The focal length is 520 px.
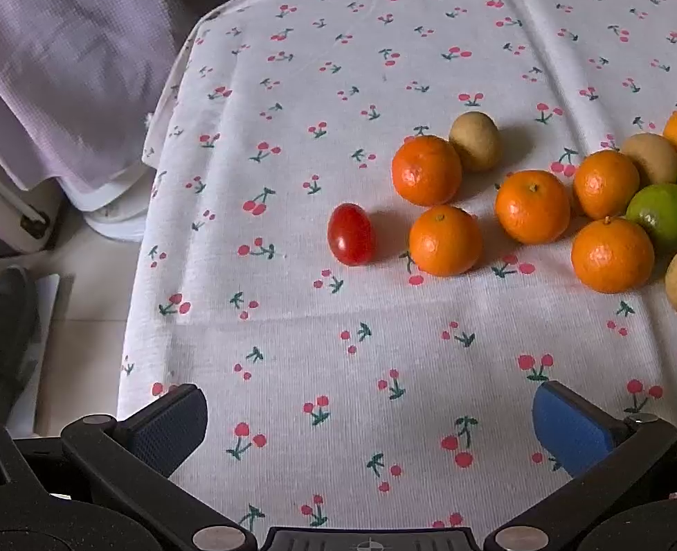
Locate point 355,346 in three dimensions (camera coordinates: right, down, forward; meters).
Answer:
(0.007, 0.029, 0.209)

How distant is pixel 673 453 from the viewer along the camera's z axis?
78mm

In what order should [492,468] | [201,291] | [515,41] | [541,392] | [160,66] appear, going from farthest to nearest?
[160,66], [515,41], [201,291], [492,468], [541,392]

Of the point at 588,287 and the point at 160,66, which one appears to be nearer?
the point at 588,287

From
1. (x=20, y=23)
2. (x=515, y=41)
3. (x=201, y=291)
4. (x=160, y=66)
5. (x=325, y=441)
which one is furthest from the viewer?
(x=160, y=66)

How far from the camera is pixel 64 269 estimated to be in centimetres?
76.0

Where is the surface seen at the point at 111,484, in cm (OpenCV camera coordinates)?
(-3.8, 3.4, 7.4)

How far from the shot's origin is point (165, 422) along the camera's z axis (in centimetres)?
11.6

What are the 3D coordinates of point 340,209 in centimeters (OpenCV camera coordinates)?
(0.1, -2.9, 22.9)

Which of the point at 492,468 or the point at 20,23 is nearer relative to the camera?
the point at 492,468

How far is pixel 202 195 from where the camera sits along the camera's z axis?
27.6 centimetres

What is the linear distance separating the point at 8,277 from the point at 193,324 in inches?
25.15

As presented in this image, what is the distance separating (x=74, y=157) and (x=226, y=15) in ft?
0.93

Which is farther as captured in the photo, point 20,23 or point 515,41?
point 20,23

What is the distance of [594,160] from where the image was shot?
199 mm

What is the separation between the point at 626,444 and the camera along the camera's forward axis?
8.1 centimetres

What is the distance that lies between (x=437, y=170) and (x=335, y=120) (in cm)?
8.9

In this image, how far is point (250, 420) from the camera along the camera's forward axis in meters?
0.20

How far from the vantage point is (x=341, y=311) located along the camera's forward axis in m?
0.22

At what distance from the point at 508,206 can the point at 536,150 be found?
5.6 cm

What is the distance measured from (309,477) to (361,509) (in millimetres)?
24

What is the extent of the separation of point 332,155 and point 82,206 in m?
0.60

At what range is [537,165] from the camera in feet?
0.78
